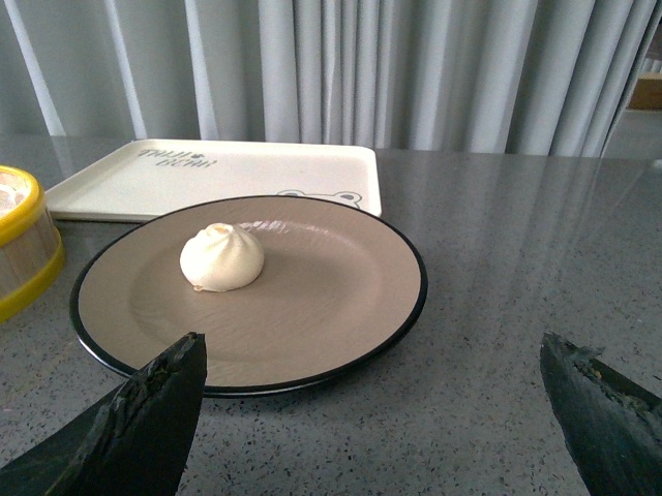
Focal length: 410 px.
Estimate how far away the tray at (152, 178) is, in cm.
50.8
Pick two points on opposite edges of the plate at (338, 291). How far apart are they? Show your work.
Actual size ≈ 20.9 cm
Opposite edges: (72, 306), (426, 286)
Apparent size = √((426 − 72)² + (306 − 286)²) = 355 px
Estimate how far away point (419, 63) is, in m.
0.639
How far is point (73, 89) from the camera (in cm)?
69.1
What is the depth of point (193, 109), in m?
0.703
